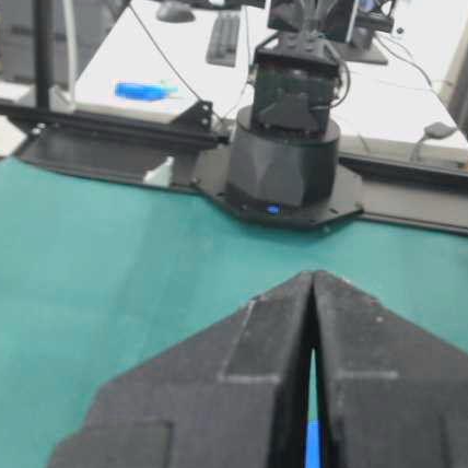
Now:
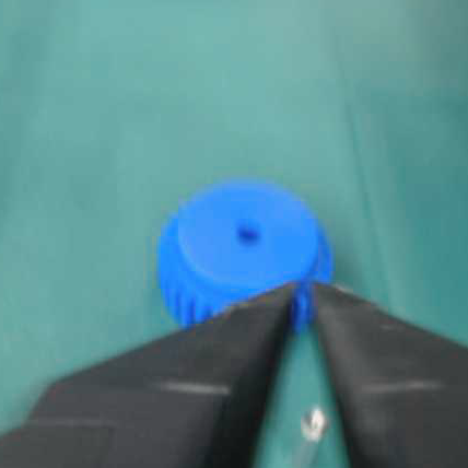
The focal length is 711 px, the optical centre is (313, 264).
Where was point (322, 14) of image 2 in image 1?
[423, 290]
